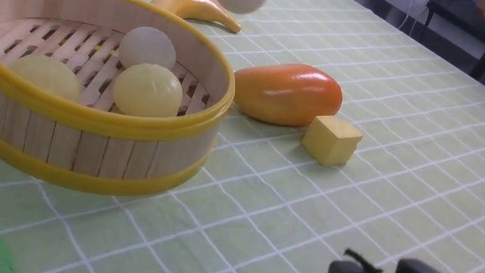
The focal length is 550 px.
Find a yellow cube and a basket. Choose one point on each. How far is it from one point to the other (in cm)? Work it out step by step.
Yellow cube: pixel (333, 137), depth ~ 51.8 cm
Basket: pixel (98, 151), depth ~ 38.1 cm
Difference in the image plane ~ 20.4 cm
Depth difference = 51.8 - 38.1 = 13.7 cm
Distance = sqrt(difference in the image plane**2 + depth difference**2) = sqrt(20.4**2 + 13.7**2) = 24.6 cm
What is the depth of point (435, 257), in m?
0.470
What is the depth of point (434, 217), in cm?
52.2
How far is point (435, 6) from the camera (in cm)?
119.7
